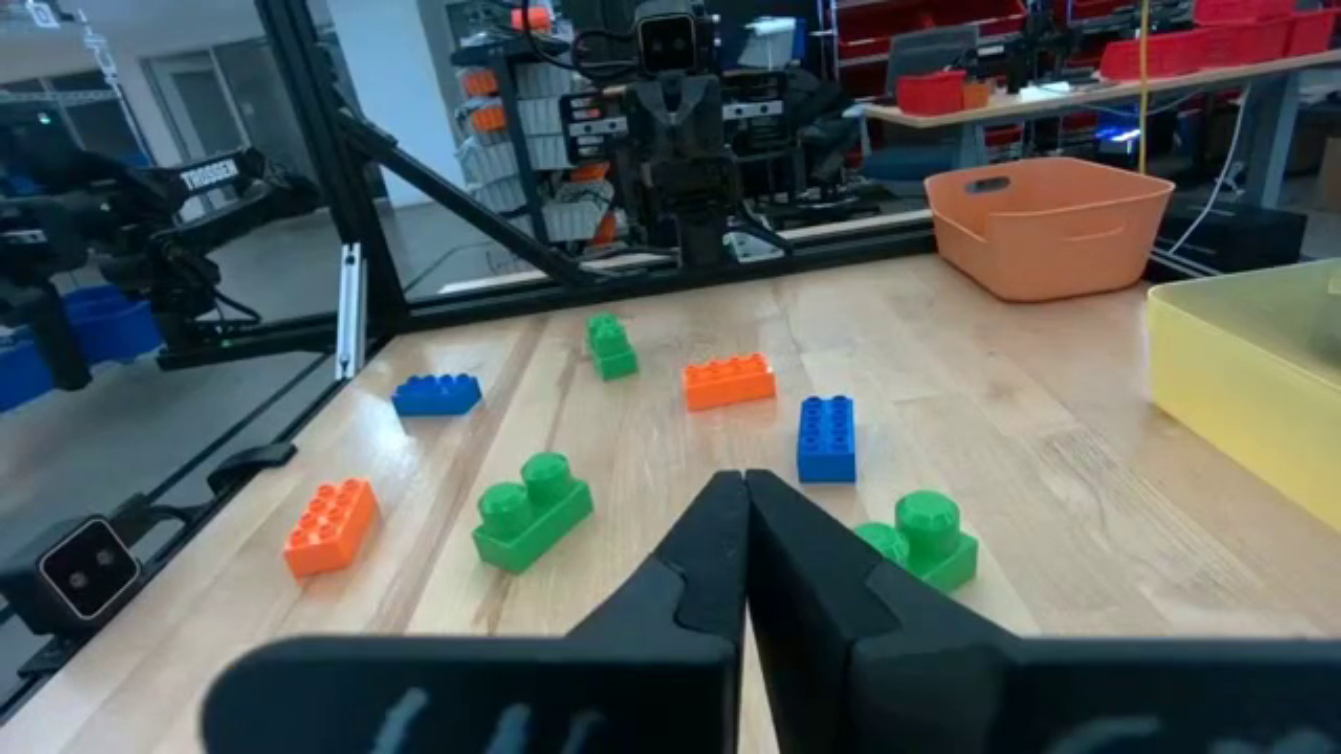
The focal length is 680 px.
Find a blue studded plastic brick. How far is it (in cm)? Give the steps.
Pixel: (826, 438)
Edges: (799, 439), (853, 439)
Apparent size = 853 - 799 = 54 px
Real size ≈ 3.0 cm
Distance = focal length × real size / apparent size = 680 × 3.0 / 54 = 37.8 cm
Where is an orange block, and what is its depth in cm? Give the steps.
Pixel: (323, 543)
Edges: (307, 575), (355, 480)
Apparent size = √((355 - 307)² + (575 - 480)²) = 106 px
Real size ≈ 6.1 cm
Distance = focal length × real size / apparent size = 680 × 6.1 / 106 = 39.1 cm
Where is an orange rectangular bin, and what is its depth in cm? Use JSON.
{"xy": [1044, 220], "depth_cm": 51.3}
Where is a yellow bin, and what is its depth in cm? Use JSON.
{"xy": [1241, 344], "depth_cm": 31.2}
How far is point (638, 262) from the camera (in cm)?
79.0
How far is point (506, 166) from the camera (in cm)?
299.2
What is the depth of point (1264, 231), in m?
2.417
